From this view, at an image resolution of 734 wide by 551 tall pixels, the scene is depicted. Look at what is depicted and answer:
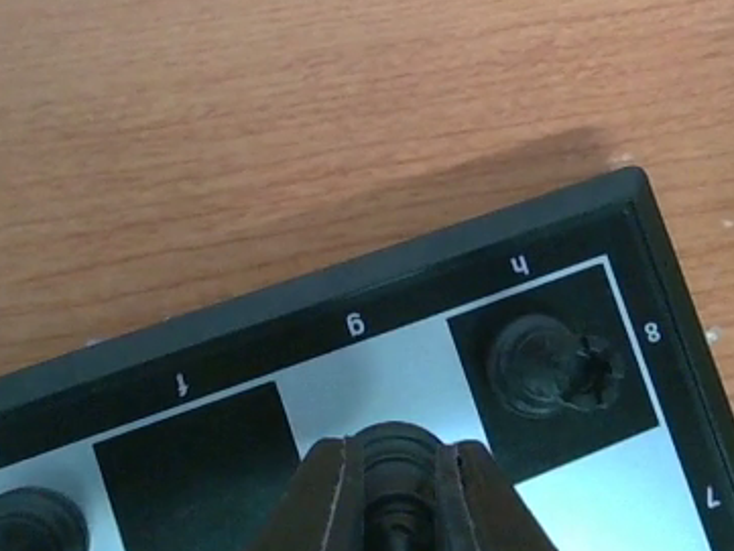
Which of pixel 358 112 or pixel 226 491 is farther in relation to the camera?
pixel 358 112

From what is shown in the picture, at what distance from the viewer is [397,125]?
0.525 ft

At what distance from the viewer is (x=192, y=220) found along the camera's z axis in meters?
0.155

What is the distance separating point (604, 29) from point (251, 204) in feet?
0.275

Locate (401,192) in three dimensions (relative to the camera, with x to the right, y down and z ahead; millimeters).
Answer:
(7, -17, 159)

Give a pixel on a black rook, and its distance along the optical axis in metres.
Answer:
(556, 366), 0.120 metres

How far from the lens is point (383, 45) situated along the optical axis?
160 mm

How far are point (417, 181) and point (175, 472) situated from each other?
0.231 ft

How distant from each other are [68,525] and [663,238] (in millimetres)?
115

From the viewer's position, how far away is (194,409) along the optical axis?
0.450ft

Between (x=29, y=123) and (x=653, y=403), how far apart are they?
0.129 metres

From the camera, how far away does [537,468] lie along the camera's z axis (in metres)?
0.144

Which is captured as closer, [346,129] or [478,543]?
[478,543]

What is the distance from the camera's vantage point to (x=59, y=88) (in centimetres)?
15.3

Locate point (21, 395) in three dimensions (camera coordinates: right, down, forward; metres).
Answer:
(-0.057, 0.019, 0.134)

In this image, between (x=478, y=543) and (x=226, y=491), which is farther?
(x=226, y=491)

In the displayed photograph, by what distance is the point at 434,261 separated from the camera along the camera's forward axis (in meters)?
0.143

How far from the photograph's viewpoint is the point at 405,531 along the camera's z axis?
9.3cm
